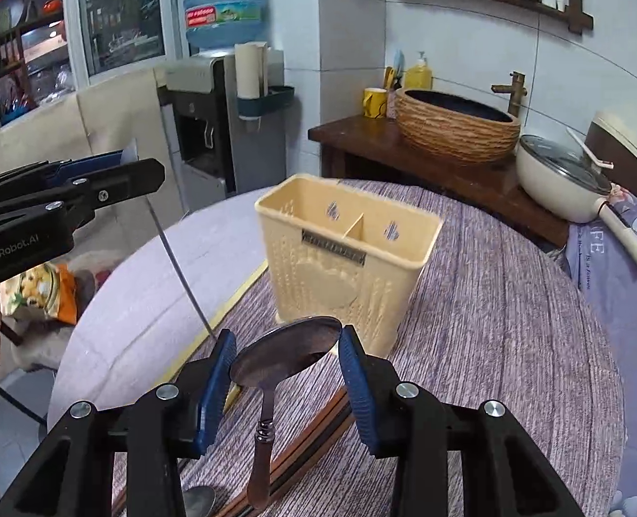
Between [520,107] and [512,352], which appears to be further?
[520,107]

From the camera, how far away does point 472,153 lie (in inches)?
26.10

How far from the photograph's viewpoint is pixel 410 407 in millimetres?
73

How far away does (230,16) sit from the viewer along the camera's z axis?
2.182 ft

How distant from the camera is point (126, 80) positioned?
2.506 ft

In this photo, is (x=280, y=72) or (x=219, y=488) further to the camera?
(x=280, y=72)

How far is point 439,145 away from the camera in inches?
27.14

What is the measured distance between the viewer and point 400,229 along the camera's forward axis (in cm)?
25.8

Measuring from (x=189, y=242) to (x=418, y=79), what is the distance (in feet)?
3.197

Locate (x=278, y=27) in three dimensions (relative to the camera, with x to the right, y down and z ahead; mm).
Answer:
(-111, -769, 787)

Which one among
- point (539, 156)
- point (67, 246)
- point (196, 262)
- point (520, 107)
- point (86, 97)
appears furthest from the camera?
point (520, 107)

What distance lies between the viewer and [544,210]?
0.576 metres

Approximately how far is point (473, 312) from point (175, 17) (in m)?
1.284

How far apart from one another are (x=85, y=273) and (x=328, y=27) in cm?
95.9

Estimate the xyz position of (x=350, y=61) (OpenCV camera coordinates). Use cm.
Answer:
(12.7, -67.6, 88.3)

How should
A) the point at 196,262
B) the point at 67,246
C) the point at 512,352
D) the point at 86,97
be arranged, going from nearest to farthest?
the point at 67,246, the point at 512,352, the point at 196,262, the point at 86,97

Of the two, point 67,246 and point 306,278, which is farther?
point 306,278

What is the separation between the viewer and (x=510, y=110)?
0.759 metres

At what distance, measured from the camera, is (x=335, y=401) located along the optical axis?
0.267m

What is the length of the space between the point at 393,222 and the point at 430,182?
0.521m

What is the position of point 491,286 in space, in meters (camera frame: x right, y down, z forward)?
(0.253, 0.041, 0.388)

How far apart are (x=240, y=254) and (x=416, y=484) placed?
1.333 ft

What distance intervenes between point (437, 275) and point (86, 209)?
0.410m
